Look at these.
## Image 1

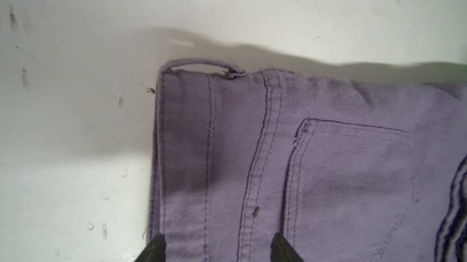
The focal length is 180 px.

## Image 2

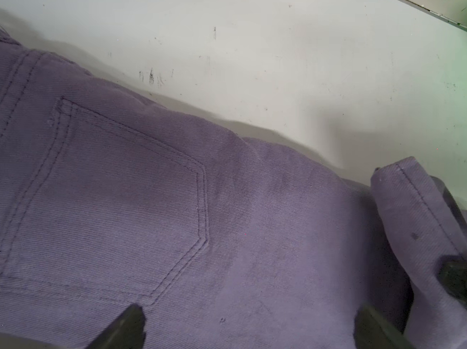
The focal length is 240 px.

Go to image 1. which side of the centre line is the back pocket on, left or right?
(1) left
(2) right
2
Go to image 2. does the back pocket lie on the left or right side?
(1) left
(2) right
1
